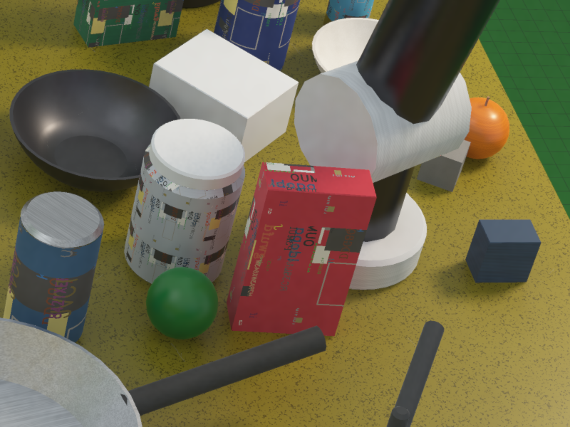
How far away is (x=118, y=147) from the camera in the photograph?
1.972 metres

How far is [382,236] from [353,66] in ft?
0.547

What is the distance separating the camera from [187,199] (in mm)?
1773

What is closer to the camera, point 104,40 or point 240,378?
point 240,378

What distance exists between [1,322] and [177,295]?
0.148m

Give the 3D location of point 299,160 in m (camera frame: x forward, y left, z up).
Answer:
(2.019, -0.014, 0.050)

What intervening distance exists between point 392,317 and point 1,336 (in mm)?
359

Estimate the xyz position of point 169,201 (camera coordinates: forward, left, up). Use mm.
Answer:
(1780, 95, 10)

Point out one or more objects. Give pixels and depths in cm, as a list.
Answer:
- cube (444, 168): 201.7 cm
- block (503, 250): 191.6 cm

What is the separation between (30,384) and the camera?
1.715 meters

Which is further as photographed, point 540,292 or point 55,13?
point 55,13

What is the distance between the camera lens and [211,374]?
1695 millimetres

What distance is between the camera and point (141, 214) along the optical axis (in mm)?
1810

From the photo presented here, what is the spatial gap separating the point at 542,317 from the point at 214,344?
310 millimetres

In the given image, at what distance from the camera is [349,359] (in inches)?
71.81

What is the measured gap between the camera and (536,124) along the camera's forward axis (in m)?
3.633

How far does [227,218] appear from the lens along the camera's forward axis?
1808mm

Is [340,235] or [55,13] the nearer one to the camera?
[340,235]
